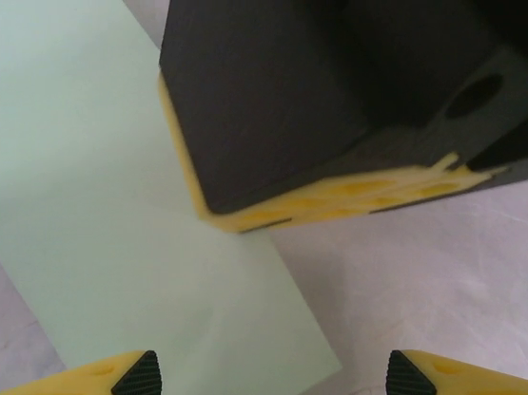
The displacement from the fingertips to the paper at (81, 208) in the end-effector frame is 7 centimeters to the left, 2 centimeters up and 6 centimeters forward.
